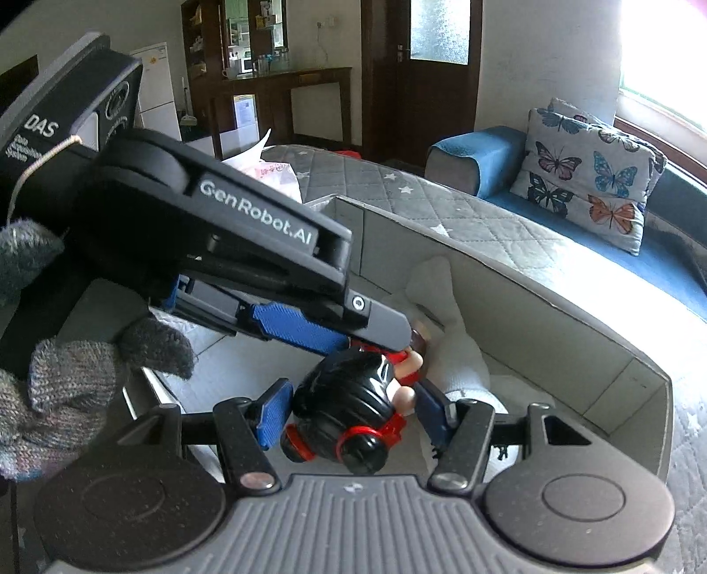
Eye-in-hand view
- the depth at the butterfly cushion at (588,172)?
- approximately 98.6 cm
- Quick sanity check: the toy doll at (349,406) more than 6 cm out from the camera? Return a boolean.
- true
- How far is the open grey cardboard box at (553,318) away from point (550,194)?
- approximately 122.1 cm
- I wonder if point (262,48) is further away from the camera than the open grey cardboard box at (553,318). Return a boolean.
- true
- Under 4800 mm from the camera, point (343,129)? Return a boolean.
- true
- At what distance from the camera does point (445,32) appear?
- approximately 160.3 cm
